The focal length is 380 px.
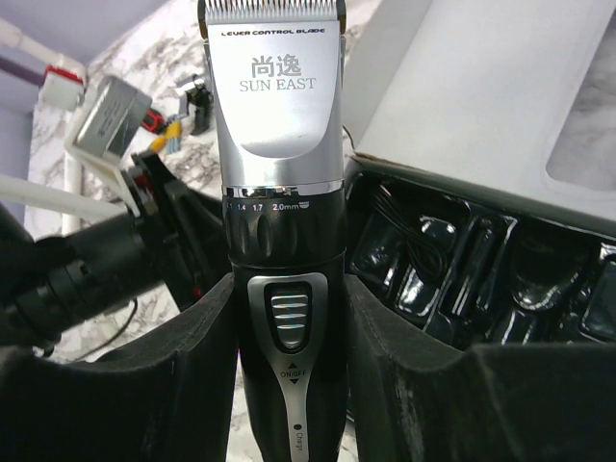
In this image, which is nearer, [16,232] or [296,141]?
[296,141]

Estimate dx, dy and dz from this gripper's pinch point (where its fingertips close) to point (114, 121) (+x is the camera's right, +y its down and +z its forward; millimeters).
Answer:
(-100, -80, 53)

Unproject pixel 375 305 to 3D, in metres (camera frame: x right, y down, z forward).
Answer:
(0.018, 0.020, 0.106)

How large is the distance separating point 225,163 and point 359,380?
0.073 metres

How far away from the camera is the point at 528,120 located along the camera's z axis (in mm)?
269

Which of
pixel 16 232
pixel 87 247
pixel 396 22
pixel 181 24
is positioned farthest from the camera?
pixel 181 24

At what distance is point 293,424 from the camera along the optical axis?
0.429ft

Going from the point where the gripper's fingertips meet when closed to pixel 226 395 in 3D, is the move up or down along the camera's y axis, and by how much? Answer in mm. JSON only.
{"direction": "down", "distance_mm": 22}

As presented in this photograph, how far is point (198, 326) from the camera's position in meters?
0.092

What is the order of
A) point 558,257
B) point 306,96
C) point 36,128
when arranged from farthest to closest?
point 36,128
point 558,257
point 306,96

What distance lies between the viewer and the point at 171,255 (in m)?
0.231

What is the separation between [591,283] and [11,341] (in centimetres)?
35.1

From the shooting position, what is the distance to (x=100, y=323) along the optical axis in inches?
22.21

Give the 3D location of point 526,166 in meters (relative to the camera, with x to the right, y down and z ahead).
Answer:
(0.150, -0.046, 0.259)

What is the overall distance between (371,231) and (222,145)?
8.81 inches

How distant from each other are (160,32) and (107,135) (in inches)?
20.48

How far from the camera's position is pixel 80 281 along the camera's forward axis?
22.2 centimetres

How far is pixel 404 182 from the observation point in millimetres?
306

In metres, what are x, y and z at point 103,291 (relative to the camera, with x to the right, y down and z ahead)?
(-0.127, 0.036, 0.230)

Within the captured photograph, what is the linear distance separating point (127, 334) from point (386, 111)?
45.7cm

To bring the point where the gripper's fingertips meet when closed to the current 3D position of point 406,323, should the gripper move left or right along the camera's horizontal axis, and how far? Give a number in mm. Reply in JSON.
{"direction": "right", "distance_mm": 30}

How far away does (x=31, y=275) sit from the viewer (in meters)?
0.212

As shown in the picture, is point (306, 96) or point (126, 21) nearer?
point (306, 96)

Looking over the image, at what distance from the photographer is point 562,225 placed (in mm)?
246

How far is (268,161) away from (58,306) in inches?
7.22

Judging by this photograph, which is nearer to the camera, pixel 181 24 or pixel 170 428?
pixel 170 428

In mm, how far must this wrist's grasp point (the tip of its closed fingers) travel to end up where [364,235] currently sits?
185
